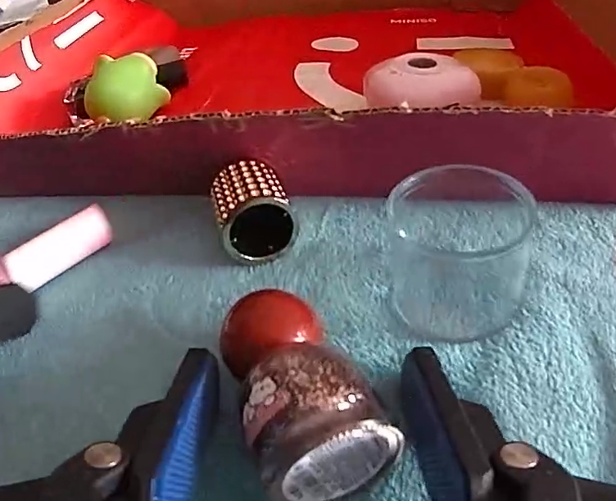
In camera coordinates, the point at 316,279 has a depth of 16 centimetres.
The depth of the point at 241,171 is 17 centimetres.
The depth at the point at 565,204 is 17 centimetres.
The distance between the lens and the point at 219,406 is 12 centimetres.
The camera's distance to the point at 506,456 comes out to 7 centimetres.
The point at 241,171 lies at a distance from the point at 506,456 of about 12 centimetres.
